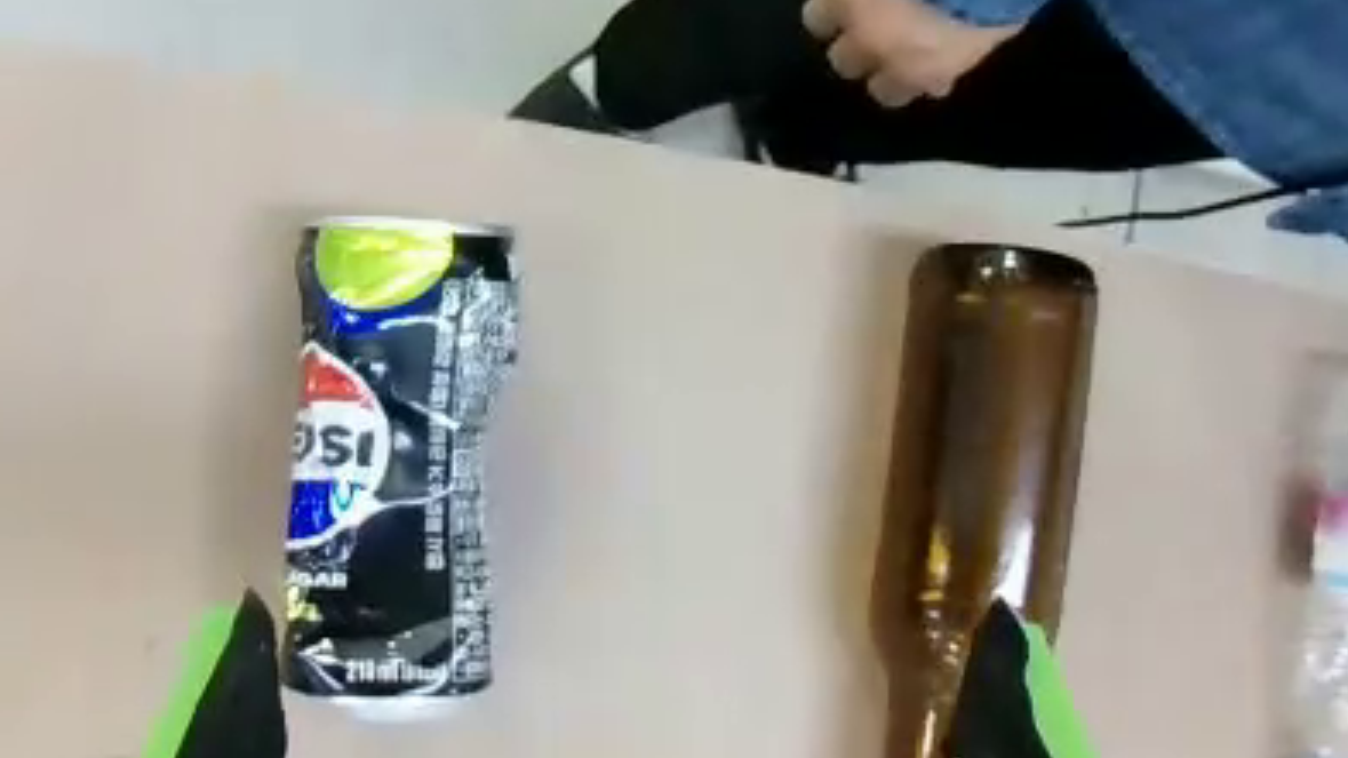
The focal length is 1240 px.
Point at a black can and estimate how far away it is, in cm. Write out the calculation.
Location: (406, 358)
Edges: (388, 712), (411, 222)
Apparent size = √((411 - 388)² + (712 - 222)²) = 491 px
Real size ≈ 10.9 cm
Distance = focal length × real size / apparent size = 1240 × 10.9 / 491 = 27.5 cm
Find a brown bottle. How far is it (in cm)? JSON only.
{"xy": [999, 317], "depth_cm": 31.0}
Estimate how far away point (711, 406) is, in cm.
33.9
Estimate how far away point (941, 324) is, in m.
0.324
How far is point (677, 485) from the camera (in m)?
0.336
